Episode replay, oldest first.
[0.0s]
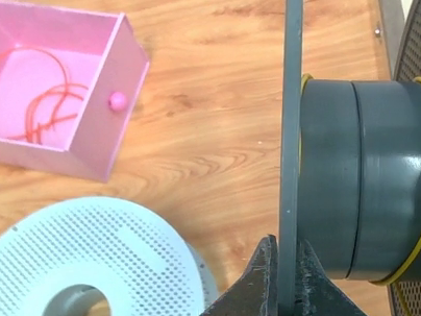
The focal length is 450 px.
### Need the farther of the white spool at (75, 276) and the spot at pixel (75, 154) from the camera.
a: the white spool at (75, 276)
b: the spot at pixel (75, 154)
b

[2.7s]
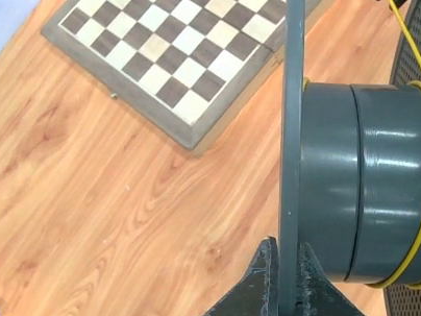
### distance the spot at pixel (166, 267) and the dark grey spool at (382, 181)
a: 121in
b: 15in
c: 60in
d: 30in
b

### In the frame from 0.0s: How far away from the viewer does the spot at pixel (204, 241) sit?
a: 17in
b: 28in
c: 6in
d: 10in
a

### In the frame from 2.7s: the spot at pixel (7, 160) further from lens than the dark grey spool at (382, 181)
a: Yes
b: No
a

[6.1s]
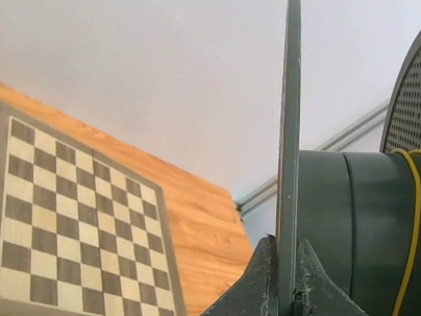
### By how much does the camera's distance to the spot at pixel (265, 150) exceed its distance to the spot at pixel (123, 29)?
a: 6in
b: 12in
b

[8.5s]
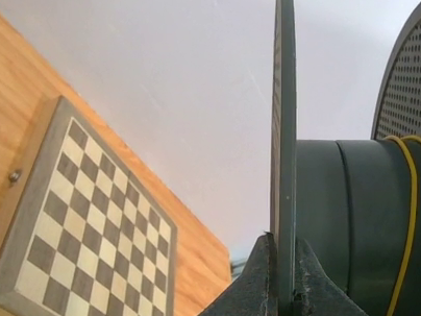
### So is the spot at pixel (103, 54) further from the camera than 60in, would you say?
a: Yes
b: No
b

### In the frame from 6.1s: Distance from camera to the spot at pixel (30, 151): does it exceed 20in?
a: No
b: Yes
b

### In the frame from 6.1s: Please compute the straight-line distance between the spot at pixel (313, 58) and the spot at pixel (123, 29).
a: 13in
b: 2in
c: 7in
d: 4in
a

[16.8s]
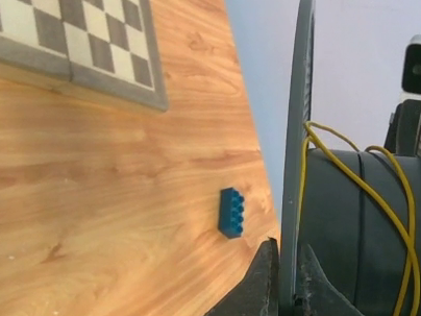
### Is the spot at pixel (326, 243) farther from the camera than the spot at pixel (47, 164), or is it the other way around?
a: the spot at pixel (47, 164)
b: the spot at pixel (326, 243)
a

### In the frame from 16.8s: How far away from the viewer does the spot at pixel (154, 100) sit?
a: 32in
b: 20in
b

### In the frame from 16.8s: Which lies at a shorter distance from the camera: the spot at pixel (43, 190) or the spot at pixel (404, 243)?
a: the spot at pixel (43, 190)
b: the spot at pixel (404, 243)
b

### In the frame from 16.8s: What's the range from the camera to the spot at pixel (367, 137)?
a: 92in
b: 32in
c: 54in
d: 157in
b

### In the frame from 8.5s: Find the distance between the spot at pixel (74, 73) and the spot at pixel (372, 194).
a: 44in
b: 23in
b

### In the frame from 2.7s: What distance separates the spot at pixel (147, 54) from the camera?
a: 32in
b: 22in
b

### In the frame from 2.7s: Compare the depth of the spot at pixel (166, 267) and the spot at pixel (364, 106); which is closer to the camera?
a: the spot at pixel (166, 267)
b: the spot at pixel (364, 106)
b

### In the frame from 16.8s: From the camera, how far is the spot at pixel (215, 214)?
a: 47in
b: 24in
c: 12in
b

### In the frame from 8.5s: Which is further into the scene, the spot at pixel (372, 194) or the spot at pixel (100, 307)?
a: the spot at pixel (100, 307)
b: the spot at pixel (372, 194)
a

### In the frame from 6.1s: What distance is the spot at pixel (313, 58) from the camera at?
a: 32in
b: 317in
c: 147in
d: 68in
a

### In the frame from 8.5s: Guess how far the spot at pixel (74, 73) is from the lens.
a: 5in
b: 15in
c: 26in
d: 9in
c

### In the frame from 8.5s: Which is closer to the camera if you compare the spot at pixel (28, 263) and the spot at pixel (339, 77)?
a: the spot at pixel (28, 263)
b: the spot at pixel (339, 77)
a

